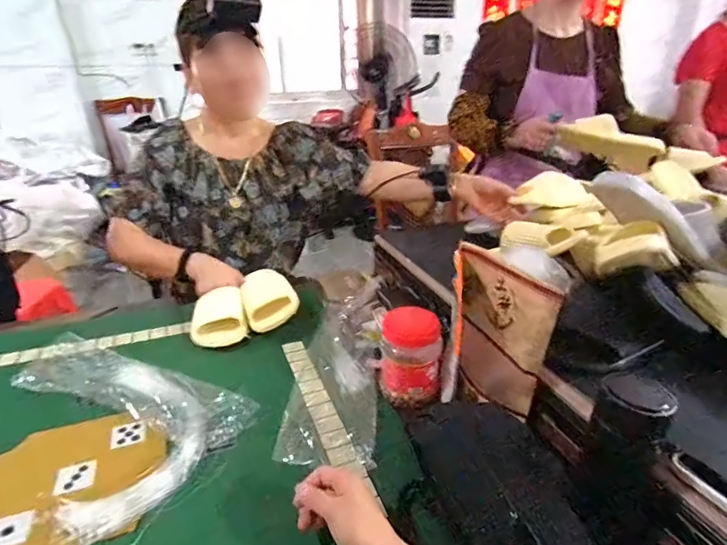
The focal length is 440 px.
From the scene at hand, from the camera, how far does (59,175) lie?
2343mm

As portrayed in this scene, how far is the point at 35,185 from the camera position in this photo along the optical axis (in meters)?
2.289

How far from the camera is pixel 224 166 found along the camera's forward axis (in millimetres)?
1015

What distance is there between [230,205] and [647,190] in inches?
32.17

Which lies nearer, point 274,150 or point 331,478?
point 331,478

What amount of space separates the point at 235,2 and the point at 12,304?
85.9cm

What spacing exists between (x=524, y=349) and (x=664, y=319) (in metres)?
0.183

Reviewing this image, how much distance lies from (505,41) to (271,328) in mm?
895

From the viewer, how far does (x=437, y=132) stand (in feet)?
5.533

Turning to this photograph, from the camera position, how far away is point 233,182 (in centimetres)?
102.8

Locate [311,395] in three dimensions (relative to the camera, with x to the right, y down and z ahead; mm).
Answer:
(-86, 200, 725)

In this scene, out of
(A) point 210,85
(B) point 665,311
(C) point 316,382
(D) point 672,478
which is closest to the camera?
(D) point 672,478

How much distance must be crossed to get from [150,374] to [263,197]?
0.488 meters

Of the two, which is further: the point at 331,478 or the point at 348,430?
the point at 348,430

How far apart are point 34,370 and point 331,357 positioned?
1.636ft

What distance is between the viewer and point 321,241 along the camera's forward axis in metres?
2.934

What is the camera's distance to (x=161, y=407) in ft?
2.104

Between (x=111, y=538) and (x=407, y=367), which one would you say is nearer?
(x=111, y=538)

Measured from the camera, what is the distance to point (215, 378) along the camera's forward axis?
777 millimetres

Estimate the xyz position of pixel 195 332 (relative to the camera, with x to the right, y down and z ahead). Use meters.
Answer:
(-0.321, 0.115, 0.850)

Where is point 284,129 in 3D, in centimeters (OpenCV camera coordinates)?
(-19.3, -34.7, 107.6)

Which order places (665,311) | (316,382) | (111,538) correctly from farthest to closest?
(316,382), (665,311), (111,538)

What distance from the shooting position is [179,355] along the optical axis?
31.77 inches
